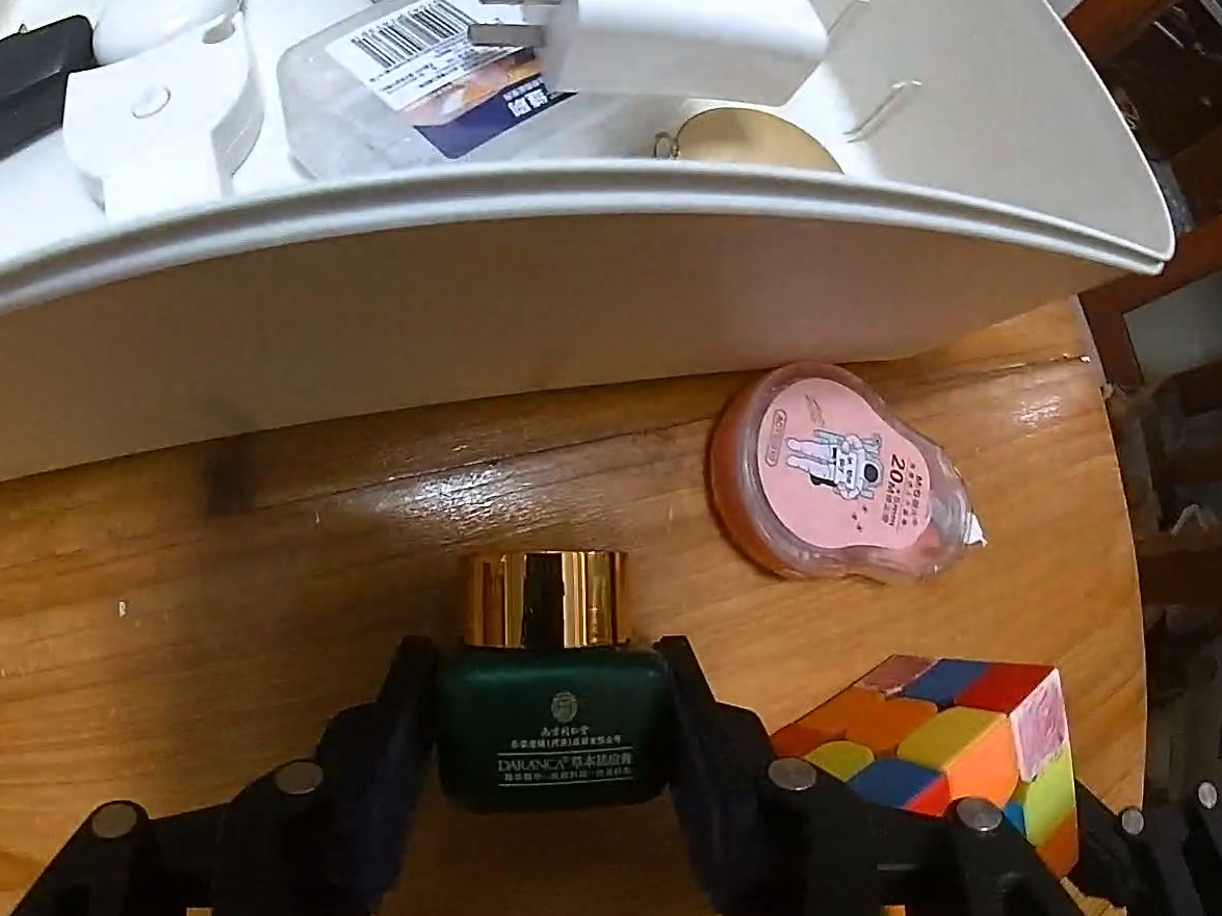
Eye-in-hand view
Must the cube near [968, 747] go left or right to be in the horizontal centre of the picture? left
Locate the cube near [968, 747] first; is the green jar on its left or right side in the image? left
is the green jar more than 6 centimeters across no
